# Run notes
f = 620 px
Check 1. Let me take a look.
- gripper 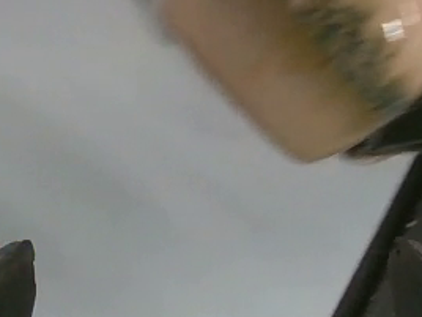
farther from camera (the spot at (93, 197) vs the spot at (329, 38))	The spot at (93, 197).
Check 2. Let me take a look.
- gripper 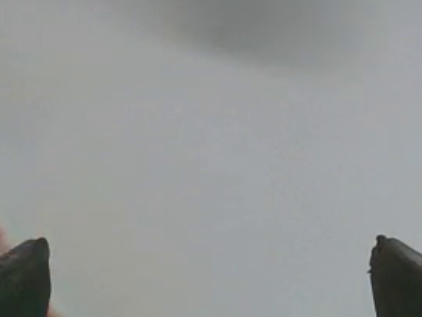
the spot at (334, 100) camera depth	17 inches.
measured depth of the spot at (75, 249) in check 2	16 inches.
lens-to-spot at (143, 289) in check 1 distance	20 inches.
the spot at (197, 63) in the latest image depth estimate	16 inches.
